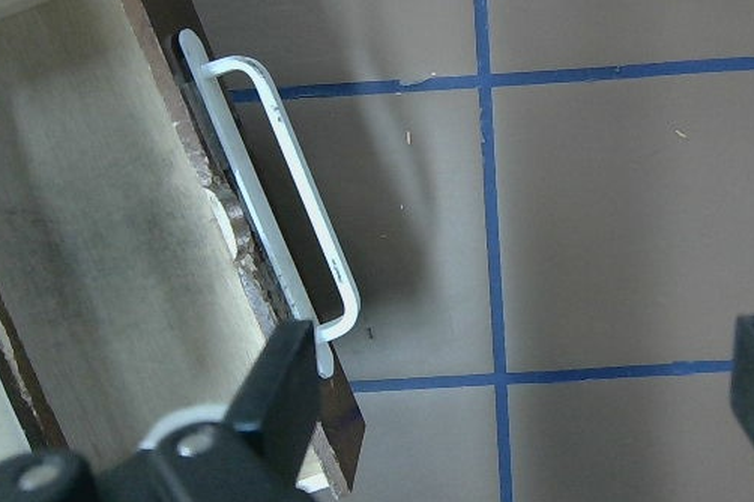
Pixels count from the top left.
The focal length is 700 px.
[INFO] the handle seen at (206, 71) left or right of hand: Left.
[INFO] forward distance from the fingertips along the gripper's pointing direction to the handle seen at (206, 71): 0.214 metres.
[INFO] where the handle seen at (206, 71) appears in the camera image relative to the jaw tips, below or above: Above.
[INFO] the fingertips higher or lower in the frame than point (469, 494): Higher.
